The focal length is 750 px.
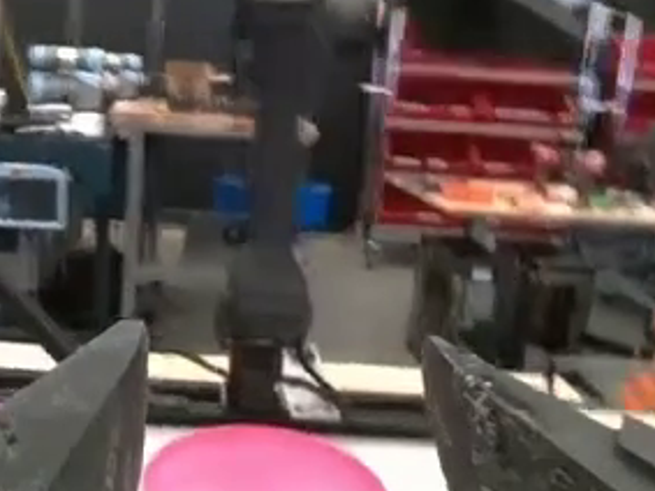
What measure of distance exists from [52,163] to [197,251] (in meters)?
0.942

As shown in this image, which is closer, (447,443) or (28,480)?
(28,480)

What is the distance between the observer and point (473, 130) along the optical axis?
4325mm

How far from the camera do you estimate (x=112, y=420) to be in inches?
3.16

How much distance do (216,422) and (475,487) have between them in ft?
2.111

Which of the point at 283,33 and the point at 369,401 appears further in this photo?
the point at 369,401

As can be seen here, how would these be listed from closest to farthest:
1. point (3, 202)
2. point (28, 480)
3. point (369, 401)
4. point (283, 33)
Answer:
1. point (28, 480)
2. point (283, 33)
3. point (369, 401)
4. point (3, 202)

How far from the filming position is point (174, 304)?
128.65 inches

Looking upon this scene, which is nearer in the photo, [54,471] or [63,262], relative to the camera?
[54,471]

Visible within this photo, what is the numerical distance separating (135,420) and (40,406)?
0.021 metres

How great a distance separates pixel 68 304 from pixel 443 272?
1.507 m

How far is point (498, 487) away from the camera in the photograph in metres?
0.088

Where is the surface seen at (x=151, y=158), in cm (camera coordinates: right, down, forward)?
(-68.7, -33.7, 284.4)

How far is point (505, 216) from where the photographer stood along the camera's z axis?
305.7 cm

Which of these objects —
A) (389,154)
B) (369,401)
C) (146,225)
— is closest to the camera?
(369,401)

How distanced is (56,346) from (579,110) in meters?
4.176

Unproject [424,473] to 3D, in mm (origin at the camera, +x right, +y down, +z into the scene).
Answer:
(81, 199, 686)

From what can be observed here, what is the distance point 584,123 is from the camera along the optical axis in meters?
4.425

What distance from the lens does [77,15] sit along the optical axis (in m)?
4.476

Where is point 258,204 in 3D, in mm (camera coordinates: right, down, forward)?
(-66, -37, 689)

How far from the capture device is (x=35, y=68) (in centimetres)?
259.6

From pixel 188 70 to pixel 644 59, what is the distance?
256.5 centimetres

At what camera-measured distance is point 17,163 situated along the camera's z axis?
2579 mm
